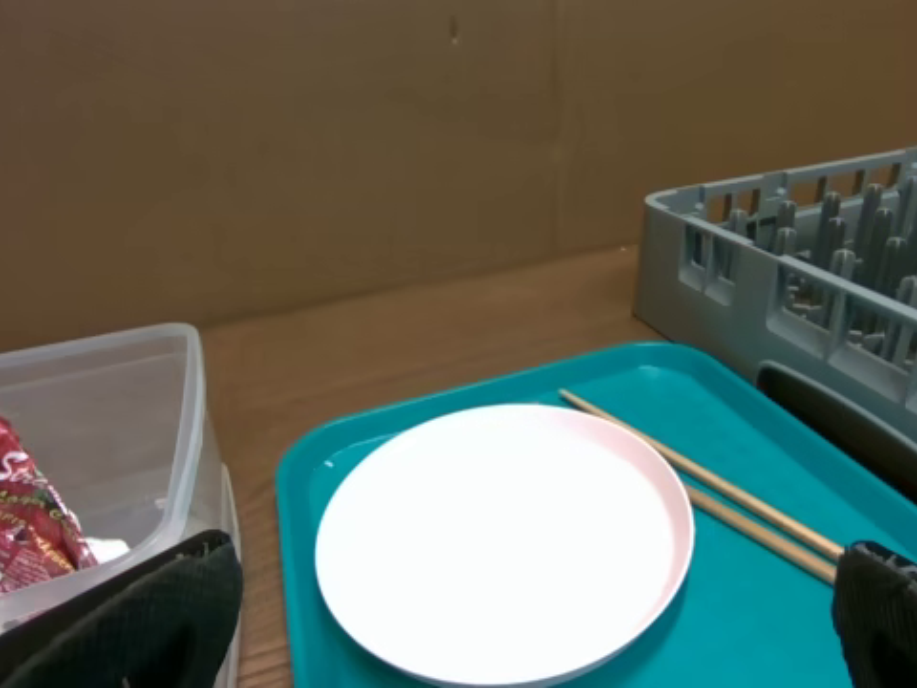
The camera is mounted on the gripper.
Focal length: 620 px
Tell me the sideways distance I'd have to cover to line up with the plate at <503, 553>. Left 0.7 inches
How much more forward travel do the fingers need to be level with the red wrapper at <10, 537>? Approx. 4.5 inches
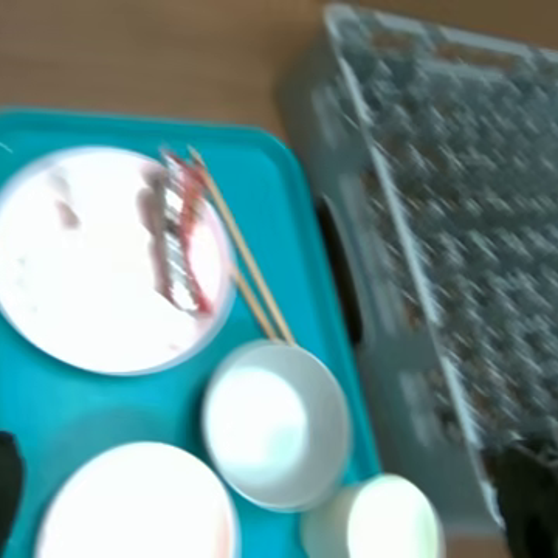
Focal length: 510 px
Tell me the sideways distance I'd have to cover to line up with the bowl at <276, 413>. Right 0.5 inches
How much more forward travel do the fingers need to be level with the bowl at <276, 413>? Approx. 10.1 inches
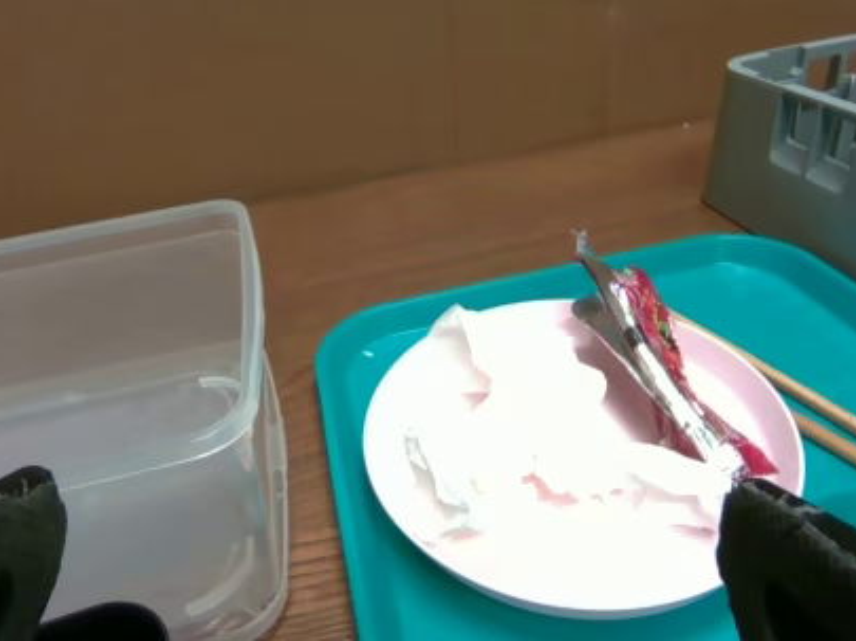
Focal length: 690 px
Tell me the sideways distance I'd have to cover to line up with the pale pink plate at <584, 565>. Right 2.8 inches
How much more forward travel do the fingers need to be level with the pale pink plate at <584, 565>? Approx. 4.3 inches
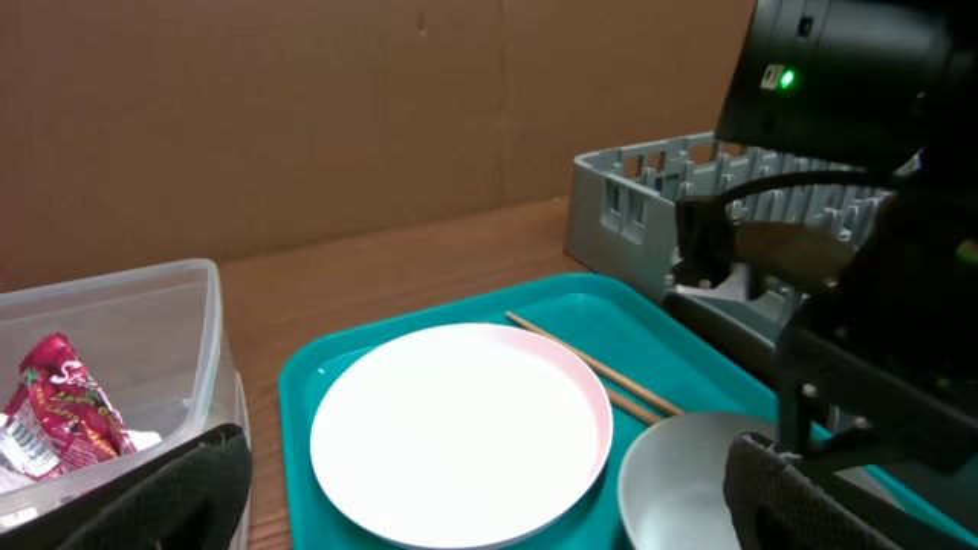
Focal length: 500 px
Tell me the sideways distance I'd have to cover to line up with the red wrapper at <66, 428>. Left 8.3 inches
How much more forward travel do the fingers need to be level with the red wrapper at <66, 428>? Approx. 4.5 inches
